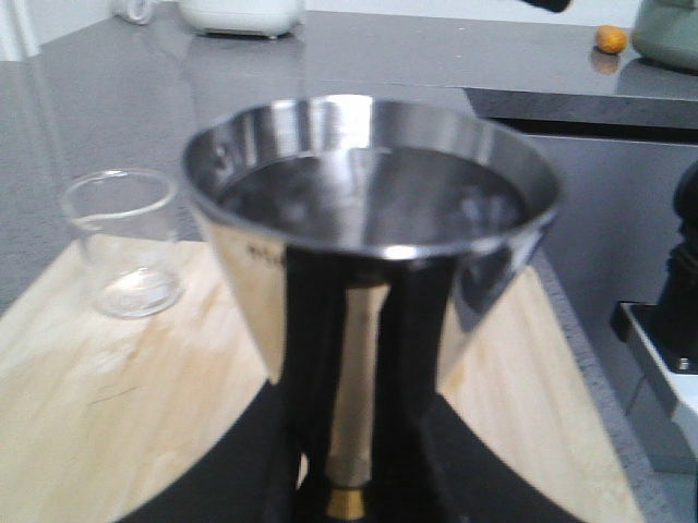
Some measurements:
Say the depth of the jigger near (x=371, y=218). I need it in centimetres. Leave out the unit. 10.0
Out of the spot at pixel (x=387, y=495) and the spot at pixel (x=55, y=389), which is closer in? spot at pixel (x=387, y=495)
Give the depth of the spot at pixel (x=494, y=323) relative to the camera. I need it in centimetres. Leave out the unit. 27.6
Find the distance between the spot at pixel (x=22, y=490) and the camera. I need it in centimetres. Leave out the unit. 18.9
Give the depth of the spot at pixel (x=447, y=439) relative to the camera. I need it in centimetres. Leave out the unit. 8.1
depth of the spot at pixel (x=454, y=119)
I need it in centimetres. Leave out the unit. 9.8
